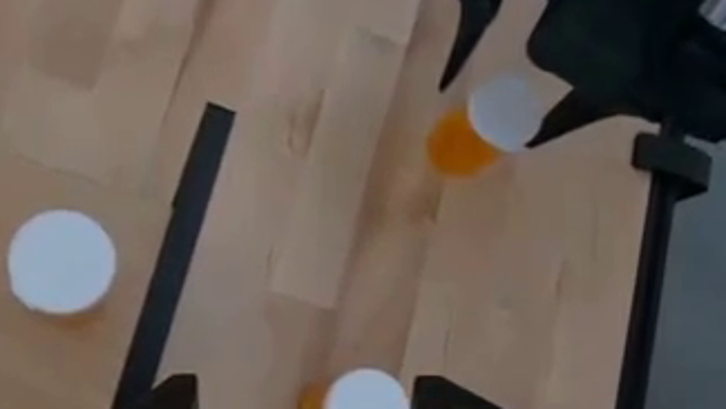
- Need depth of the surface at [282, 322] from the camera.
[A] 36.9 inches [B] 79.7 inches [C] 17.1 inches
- C
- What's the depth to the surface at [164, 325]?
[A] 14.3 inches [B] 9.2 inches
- B
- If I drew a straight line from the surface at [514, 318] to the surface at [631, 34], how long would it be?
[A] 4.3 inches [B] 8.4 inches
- B
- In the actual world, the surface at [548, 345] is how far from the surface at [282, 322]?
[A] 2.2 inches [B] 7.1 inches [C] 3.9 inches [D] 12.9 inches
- B
